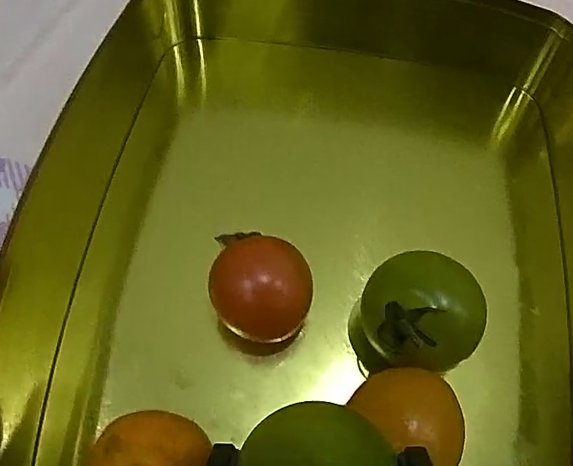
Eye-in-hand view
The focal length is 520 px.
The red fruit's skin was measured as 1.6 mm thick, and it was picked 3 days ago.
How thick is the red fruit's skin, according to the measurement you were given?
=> The red fruit's skin is 1.6 mm thick.
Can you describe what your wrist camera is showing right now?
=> I'm looking down into a shiny gold-coloured metal container with rounded corners, holding a few small round fruits that look like cherry tomatoes in red, orange and green. Some of them are near the bottom edge of the view, close to dark parts that are probably my gripper. A pale surface with a hint of purple pattern shows at the left.
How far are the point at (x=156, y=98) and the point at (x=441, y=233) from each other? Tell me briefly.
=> roughly 5.0 inches
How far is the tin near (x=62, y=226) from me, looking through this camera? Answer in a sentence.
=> The depth is 6.0 inches.
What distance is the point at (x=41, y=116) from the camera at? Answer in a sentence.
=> The depth is 8.3 inches.
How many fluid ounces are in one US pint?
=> There are 16 US fluid ounces in one US pint.
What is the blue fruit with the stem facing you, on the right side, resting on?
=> That fruit is green, not blue; it's on the shiny metal base.
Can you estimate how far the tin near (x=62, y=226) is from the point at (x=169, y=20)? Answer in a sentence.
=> It comes to 4.3 inches.
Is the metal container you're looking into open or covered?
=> Open
